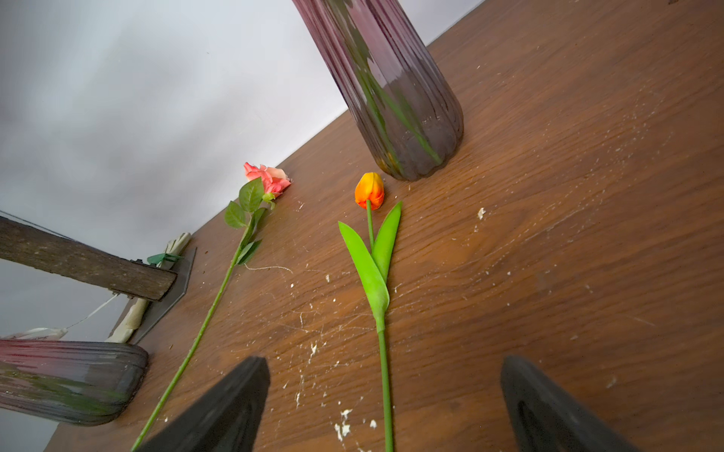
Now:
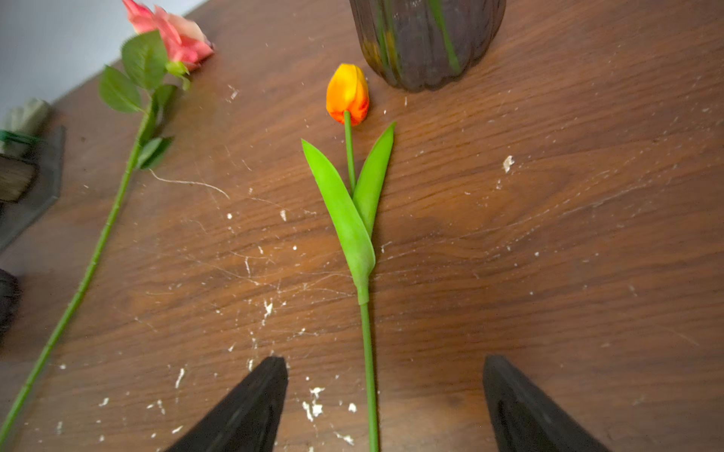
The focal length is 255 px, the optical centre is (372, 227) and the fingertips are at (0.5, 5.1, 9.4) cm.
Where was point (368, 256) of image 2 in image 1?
[383, 294]
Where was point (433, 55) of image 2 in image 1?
[418, 156]
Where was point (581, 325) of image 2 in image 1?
[551, 324]
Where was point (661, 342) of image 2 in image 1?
[621, 327]
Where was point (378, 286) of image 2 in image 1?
[392, 319]
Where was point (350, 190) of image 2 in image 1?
[370, 249]
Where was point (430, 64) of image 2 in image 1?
[417, 161]
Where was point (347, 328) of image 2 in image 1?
[370, 356]
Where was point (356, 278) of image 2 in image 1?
[375, 312]
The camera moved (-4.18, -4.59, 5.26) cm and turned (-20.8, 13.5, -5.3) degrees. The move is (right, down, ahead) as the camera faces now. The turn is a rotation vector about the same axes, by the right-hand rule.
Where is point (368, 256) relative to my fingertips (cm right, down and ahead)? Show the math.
In image 1: (383, 294)
Lens distortion: small
With the camera's turn undone = (383, 294) rotated by (20.8, -13.5, 5.3) degrees = (320, 198)
Disparity in y = 198 - 256 = -58 px
Pixels from centre = 198 - 227 = -29 px
Depth = (focal length * move down - pixels from centre * move ahead) / disparity = (255 * (-4.59) - (-29) * 5.26) / (-58) = (-1170.45 - (-152.54)) / (-58) = -1017.91 / (-58) = 17.6 cm
Right of the camera = (x - centre x) * depth / focal length = (368 - 372) * 17.6 / 255 = -0.3 cm
Down from the camera = (y - centre y) * depth / focal length = (256 - 227) * 17.6 / 255 = 2.0 cm
Offset = (right, down, depth) - fingertips = (-0.3, 2.0, 17.6) - (0.5, 5.1, 9.4) = (-0.8, -3.1, 8.2) cm
Would the fingertips close on that exact spot? no
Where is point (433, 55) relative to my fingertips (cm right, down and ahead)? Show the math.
In image 1: (418, 156)
Lens distortion: small
With the camera's turn undone = (418, 156) rotated by (20.8, -13.5, 5.3) degrees = (372, 45)
Disparity in x = 372 - 433 = -61 px
Pixels from centre = 372 - 372 = 0 px
Depth = (focal length * move right - pixels from centre * move ahead) / disparity = (255 * (-4.18) - 0 * 5.26) / (-61) = (-1065.9 - 0) / (-61) = -1065.9 / (-61) = 17.5 cm
Right of the camera ≈ 4.2 cm
Down from the camera ≈ -11.0 cm
Offset = (right, down, depth) - fingertips = (4.2, -11.0, 17.5) - (0.5, 5.1, 9.4) = (3.7, -16.1, 8.1) cm
Would the fingertips close on that exact spot? no
